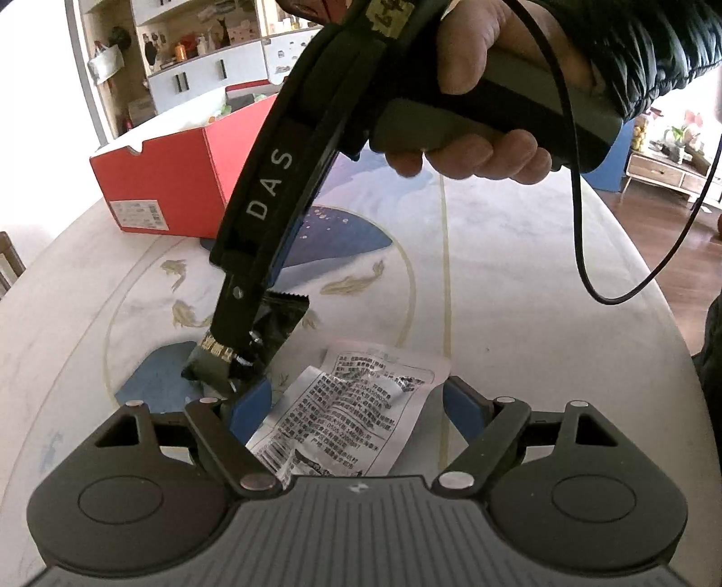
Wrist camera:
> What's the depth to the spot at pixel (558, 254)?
about 24 cm
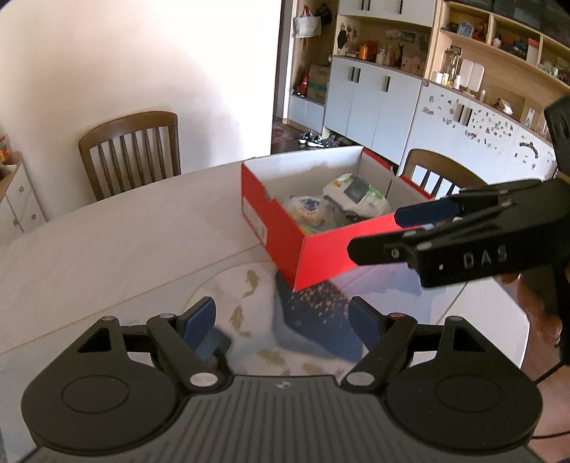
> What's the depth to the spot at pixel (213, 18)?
about 83 cm
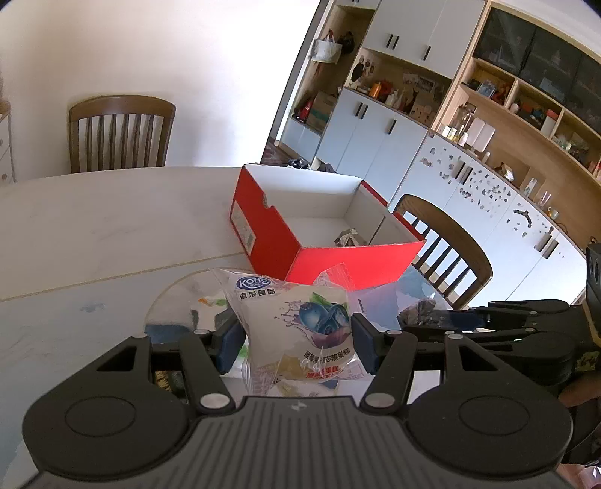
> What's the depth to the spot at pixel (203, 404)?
about 6 cm
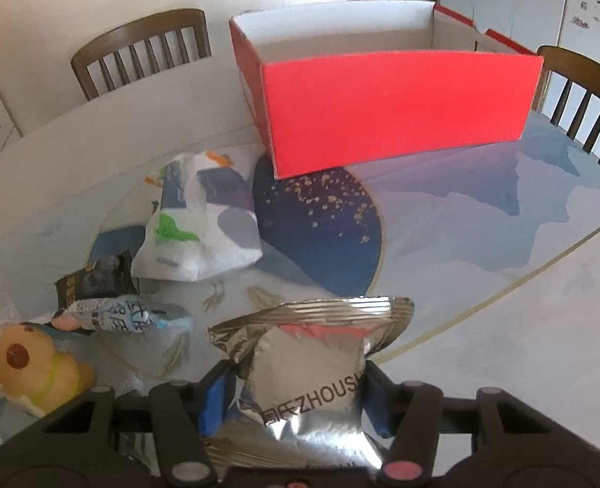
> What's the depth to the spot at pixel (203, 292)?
about 24 cm
